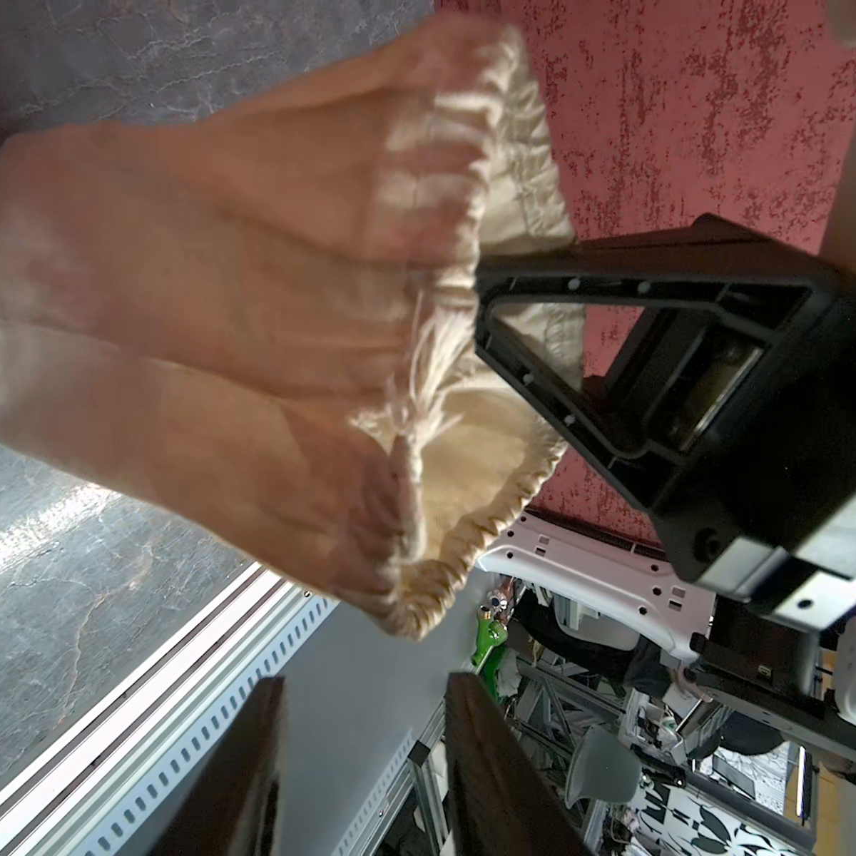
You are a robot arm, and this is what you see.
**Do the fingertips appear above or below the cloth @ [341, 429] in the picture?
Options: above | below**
below

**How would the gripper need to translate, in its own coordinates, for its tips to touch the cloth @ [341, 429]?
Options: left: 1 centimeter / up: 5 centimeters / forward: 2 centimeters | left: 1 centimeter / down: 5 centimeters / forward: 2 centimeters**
left: 1 centimeter / up: 5 centimeters / forward: 2 centimeters

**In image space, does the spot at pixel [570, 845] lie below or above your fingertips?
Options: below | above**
below

